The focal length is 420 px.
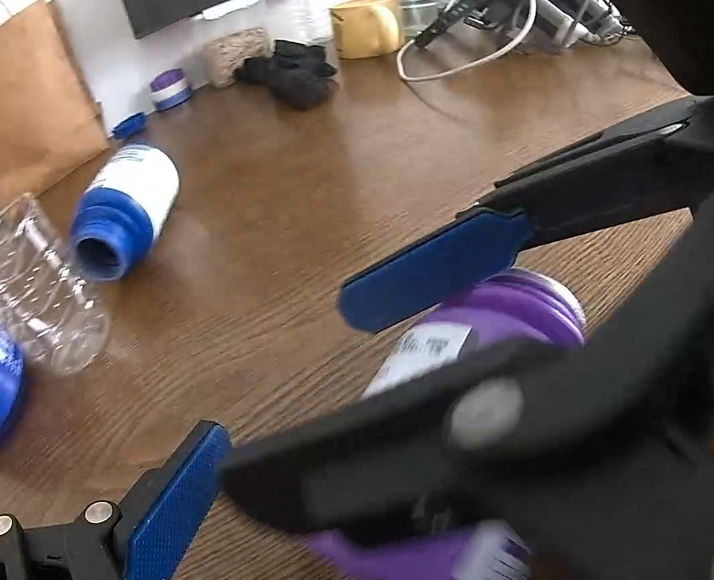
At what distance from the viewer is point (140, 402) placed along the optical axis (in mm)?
185

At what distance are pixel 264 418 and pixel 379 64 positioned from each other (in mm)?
449

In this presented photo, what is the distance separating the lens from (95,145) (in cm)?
47.3

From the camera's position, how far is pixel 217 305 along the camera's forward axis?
0.22 metres

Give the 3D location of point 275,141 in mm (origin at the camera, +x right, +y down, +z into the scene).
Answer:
(-75, -132, 349)

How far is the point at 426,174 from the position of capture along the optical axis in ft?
0.88

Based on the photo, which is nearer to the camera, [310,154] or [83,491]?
[83,491]

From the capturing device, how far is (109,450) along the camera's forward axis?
0.17m

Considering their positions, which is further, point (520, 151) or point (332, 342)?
point (520, 151)

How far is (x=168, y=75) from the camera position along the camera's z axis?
0.52 m

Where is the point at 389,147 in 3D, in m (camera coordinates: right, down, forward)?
(0.023, -0.109, 0.302)

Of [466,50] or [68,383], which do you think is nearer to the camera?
[68,383]

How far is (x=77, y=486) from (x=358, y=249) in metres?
0.20

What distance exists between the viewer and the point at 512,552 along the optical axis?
0.220ft

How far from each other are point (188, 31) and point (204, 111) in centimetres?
18.5

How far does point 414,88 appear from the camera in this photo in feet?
1.26

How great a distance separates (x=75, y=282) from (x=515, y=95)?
387mm

